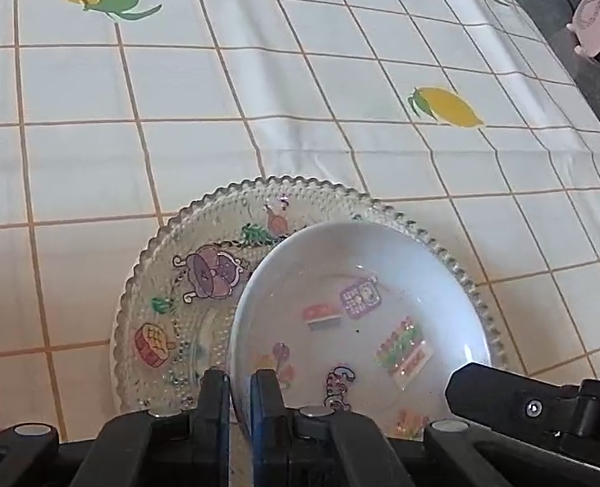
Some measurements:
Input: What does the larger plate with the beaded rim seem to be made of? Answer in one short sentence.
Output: It seems to be made of clear glass or plastic.
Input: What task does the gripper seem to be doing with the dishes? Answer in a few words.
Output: Handling or stacking the dishes
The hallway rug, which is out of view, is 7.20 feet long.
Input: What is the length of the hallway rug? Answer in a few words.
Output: 7.20 feet
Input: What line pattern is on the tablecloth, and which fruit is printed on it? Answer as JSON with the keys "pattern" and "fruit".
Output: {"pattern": "grid", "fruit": "lemon"}
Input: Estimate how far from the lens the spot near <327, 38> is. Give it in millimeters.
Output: 322 mm
